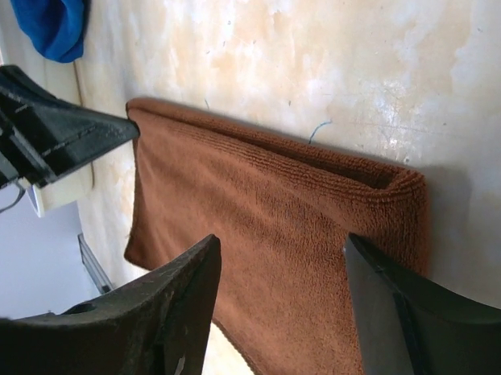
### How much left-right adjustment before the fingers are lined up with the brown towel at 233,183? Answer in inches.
Roughly 1.3 inches left.

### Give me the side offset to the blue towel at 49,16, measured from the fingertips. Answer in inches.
For the blue towel at 49,16: 11.0 inches left.

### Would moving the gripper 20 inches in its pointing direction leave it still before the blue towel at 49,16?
no

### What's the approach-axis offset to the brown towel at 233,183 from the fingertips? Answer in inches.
Approximately 2.4 inches.

